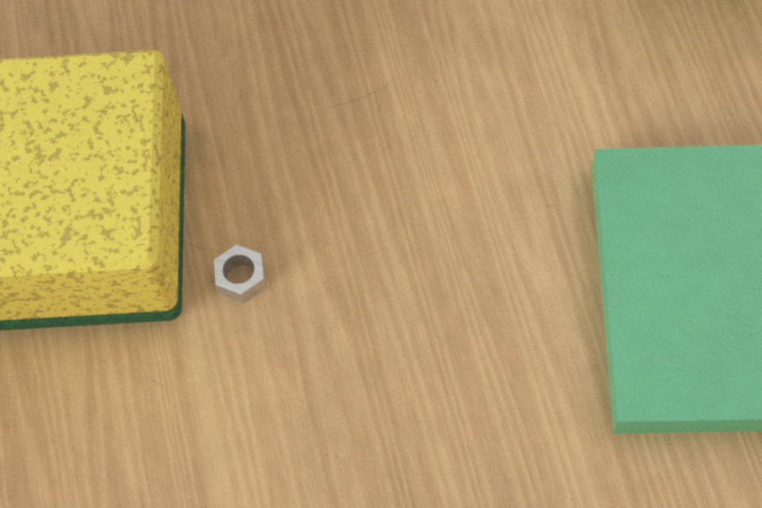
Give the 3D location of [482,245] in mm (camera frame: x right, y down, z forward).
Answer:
(28, -2, 366)

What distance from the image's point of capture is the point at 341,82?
0.390 metres

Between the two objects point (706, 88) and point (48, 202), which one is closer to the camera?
point (48, 202)

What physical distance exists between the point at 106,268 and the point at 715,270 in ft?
0.512

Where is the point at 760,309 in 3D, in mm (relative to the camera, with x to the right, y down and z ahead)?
(98, 14, 345)

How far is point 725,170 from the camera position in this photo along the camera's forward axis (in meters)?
0.362

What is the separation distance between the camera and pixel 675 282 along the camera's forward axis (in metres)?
0.349

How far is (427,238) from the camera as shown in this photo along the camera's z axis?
368mm

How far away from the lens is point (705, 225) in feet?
1.166

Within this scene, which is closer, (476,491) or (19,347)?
(476,491)

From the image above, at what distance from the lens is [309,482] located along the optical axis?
13.38 inches

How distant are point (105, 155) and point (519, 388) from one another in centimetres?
12.2

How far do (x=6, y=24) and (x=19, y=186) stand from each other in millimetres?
87

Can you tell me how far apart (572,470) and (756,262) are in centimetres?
7.3

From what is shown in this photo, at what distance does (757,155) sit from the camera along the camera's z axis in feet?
1.193

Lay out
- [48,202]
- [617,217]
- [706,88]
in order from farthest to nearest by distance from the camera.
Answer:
[706,88] > [617,217] > [48,202]

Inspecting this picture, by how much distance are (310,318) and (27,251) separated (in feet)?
0.251

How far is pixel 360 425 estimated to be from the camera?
1.135 ft

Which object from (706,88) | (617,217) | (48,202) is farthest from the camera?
(706,88)

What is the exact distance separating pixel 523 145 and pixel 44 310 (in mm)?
139

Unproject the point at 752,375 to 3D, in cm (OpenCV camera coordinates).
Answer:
(9.4, 3.1, 33.7)

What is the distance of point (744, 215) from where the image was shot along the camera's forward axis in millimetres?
356

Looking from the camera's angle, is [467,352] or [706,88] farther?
[706,88]
